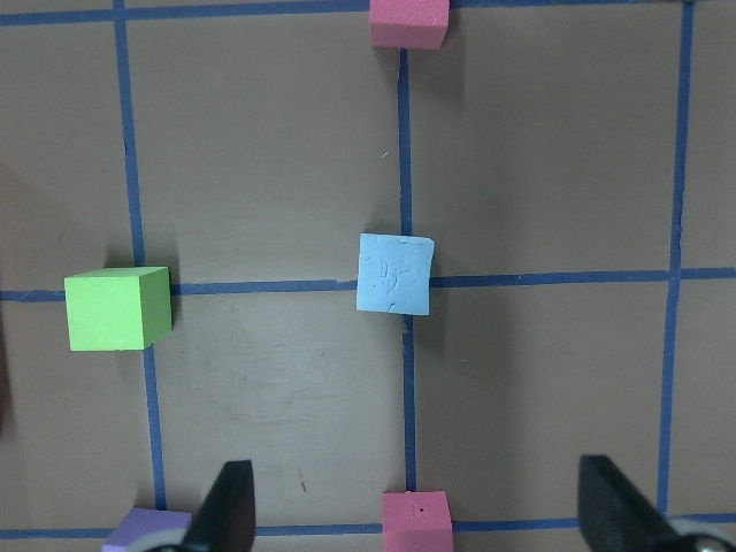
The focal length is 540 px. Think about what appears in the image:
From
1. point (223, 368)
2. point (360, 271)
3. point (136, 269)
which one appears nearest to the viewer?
point (360, 271)

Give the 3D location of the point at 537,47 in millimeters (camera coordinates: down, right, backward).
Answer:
(-189, 133, -447)

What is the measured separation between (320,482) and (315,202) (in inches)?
10.52

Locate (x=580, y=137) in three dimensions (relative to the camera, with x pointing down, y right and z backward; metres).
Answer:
(-0.117, 0.173, -0.459)

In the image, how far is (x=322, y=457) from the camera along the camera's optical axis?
1.686 feet

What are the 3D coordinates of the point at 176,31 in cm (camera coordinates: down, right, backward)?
(-20.2, -16.7, -44.6)

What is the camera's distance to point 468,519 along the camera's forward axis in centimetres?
52.4

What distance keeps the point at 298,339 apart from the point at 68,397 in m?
0.226

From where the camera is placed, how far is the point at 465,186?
1.536ft

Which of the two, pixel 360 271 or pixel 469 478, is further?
pixel 469 478

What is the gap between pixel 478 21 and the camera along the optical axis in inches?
17.49

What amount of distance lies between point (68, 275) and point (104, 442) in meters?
0.163

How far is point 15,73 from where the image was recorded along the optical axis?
1.484 feet

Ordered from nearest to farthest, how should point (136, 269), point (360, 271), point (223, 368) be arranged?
point (360, 271) → point (136, 269) → point (223, 368)

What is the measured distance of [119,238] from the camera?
47.8 centimetres

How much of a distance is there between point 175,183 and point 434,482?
366 millimetres

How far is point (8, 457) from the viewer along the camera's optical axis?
20.33 inches

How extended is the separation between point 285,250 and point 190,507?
0.890ft

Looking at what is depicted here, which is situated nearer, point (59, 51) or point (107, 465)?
point (59, 51)

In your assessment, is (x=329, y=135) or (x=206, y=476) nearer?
(x=329, y=135)

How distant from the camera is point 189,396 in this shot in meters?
0.504

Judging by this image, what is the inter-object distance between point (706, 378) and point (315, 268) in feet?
1.230

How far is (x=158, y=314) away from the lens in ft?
1.513
